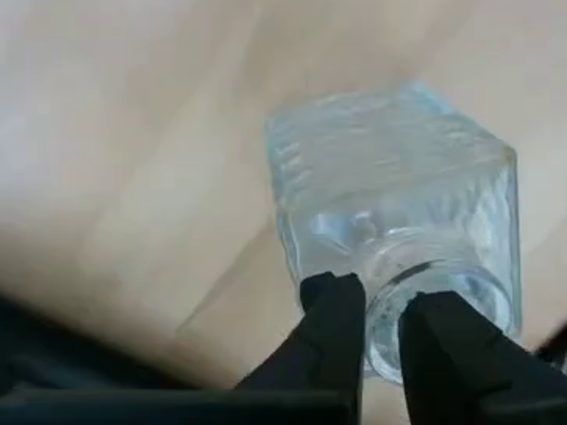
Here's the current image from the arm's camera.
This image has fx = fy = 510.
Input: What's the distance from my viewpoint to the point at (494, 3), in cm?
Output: Approx. 14.6 cm
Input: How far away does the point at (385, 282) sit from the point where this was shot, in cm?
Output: Approx. 10.2 cm
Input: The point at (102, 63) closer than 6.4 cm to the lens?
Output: No
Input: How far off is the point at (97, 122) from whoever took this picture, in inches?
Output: Approx. 6.2 in
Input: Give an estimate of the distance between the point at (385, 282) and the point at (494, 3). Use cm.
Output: Approx. 9.9 cm
